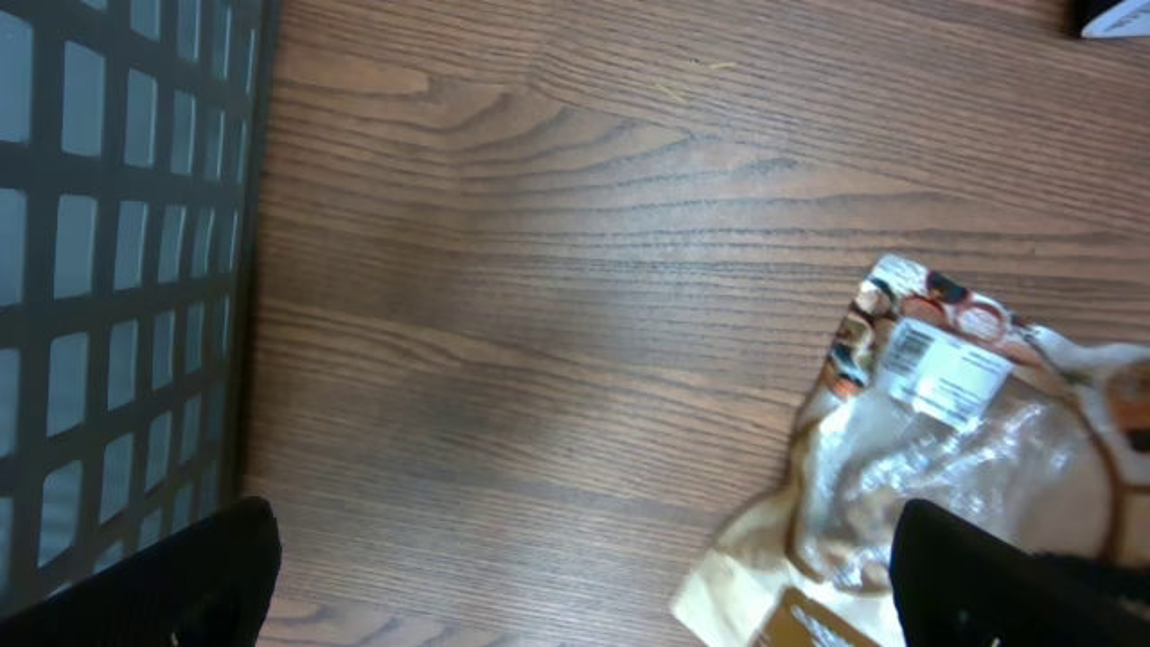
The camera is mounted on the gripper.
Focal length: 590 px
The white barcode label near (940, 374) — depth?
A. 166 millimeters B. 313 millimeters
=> B
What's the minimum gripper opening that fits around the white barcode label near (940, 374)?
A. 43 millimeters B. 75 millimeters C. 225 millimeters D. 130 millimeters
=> A
